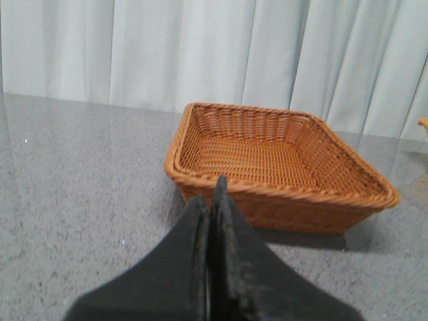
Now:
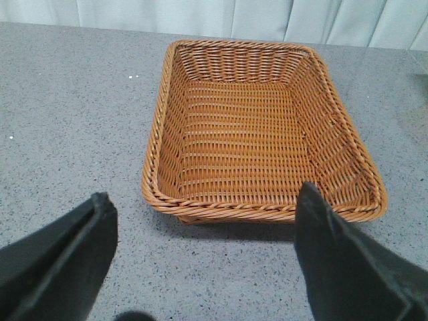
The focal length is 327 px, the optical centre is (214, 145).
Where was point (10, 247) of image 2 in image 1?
on the gripper
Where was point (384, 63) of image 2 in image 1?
[378, 143]
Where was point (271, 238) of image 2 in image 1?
[288, 242]
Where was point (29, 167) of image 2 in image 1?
[51, 177]
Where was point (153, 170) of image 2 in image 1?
[175, 159]
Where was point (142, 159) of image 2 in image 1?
[158, 180]
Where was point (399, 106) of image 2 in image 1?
[398, 169]
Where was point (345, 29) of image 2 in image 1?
[339, 117]
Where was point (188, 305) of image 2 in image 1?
hidden
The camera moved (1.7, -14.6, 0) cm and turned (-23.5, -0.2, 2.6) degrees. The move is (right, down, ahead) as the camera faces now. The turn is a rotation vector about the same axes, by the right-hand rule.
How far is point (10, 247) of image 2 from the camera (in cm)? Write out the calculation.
In image 1: it moves with the camera, so can't triangulate
Depth by eye ≈ 7.4 cm
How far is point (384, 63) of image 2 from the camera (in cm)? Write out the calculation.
In image 1: (378, 143)
Lens distortion: small
Corrected for the turn = (378, 143) rotated by (23.5, 0.2, -2.6) degrees = (392, -8)
Disparity in y = -8 - 63 = -71 px
Pixels from centre = -8 - 145 = -153 px
Depth = (focal length · move down - pixels from centre · move ahead) / disparity = (327 · (-14.6) - (-153) · 0) / (-71) = (-4774.2 - 0) / (-71) = -4774.2 / (-71) = 67.2 cm
